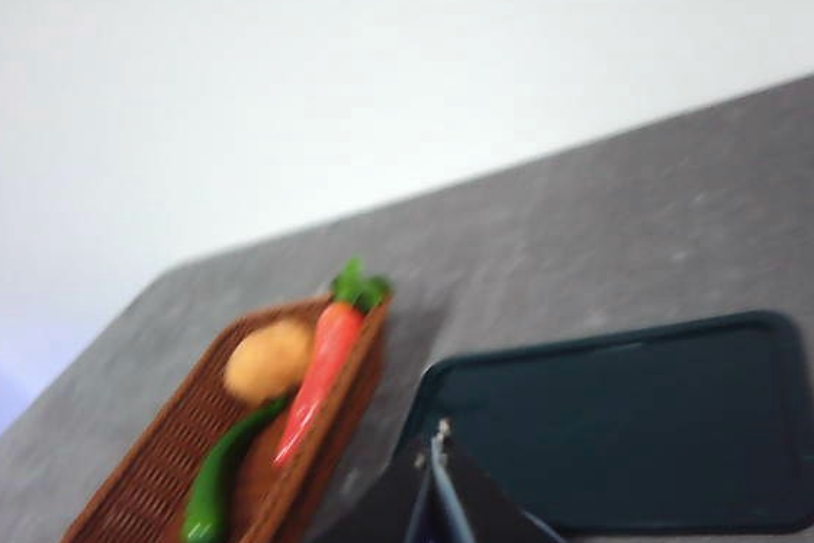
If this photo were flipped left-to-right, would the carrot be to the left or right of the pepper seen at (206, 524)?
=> left
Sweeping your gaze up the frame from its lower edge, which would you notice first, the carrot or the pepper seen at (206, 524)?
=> the pepper
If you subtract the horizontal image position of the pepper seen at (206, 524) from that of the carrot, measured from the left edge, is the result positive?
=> yes
